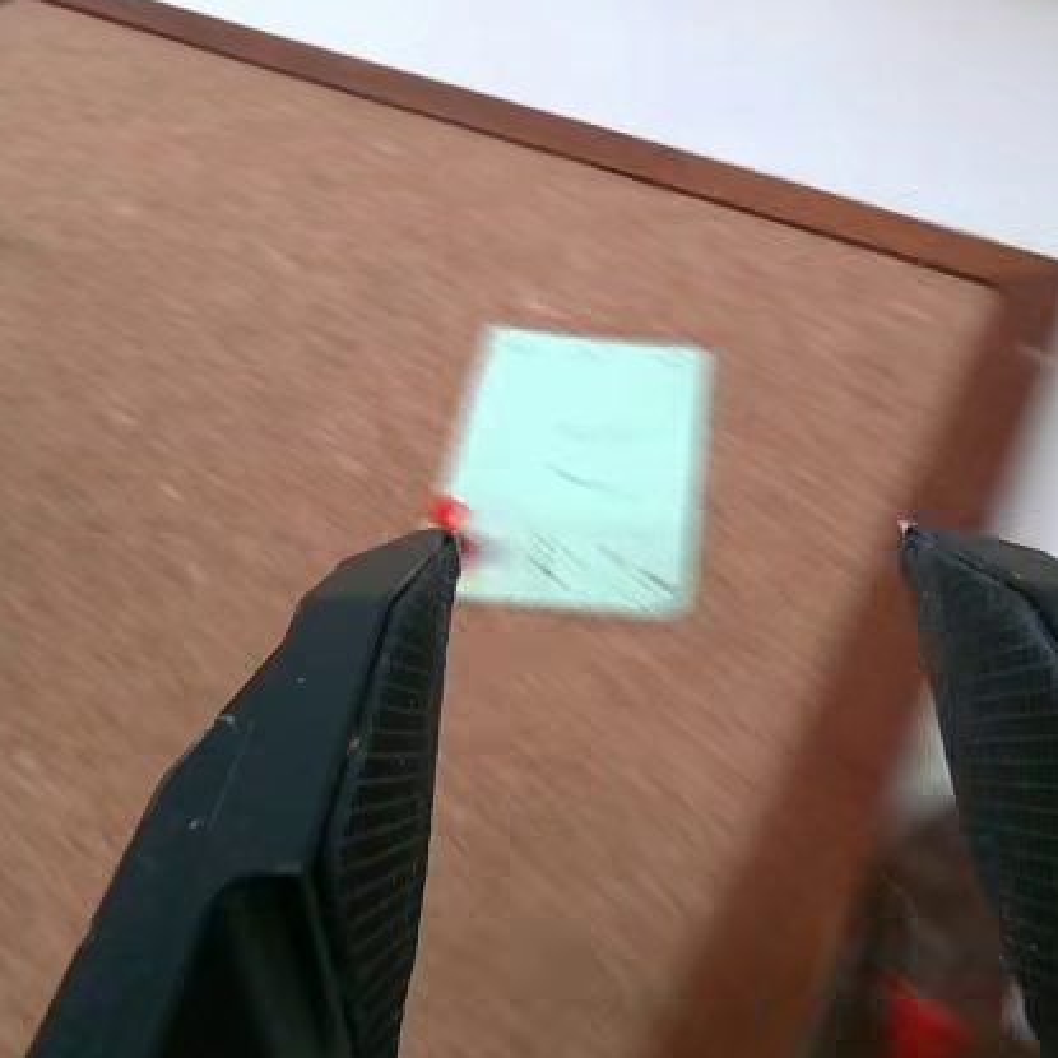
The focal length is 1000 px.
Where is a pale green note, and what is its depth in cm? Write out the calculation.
Position in the image: (577, 462)
Edge pixels: (448, 461), (702, 483)
Apparent size = √((702 − 448)² + (483 − 461)²) = 255 px
Real size ≈ 5.1 cm
Depth = focal length × real size / apparent size = 1000 × 5.1 / 255 = 20.0 cm
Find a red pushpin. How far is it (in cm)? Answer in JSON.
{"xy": [447, 508], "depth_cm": 19.5}
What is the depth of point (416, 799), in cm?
7.8
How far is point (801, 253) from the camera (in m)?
0.255
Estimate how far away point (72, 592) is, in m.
0.180
